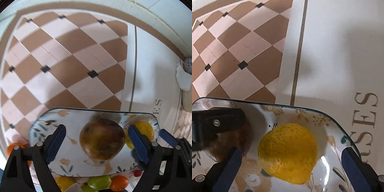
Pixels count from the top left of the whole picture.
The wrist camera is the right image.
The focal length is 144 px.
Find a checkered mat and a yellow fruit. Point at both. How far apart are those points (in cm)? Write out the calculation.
Checkered mat: pixel (236, 50), depth ≈ 20.6 cm
Yellow fruit: pixel (288, 153), depth ≈ 11.2 cm
Offset across the image ≈ 15.7 cm
Depth offset = 20.6 - 11.2 = 9.4 cm
Distance = √(offset across the image² + depth offset²) = √(15.7² + 9.4²) = 18.3 cm
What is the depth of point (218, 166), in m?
0.084
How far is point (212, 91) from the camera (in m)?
0.214
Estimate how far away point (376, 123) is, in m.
0.147
